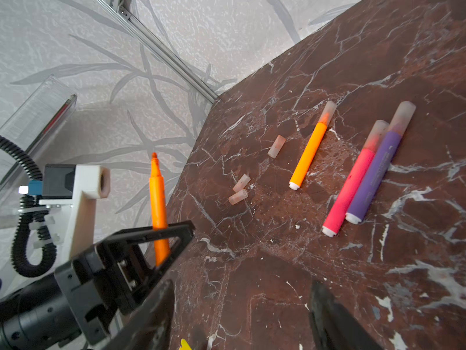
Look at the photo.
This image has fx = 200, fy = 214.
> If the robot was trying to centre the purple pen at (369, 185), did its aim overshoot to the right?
No
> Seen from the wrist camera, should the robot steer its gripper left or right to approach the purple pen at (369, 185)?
Right
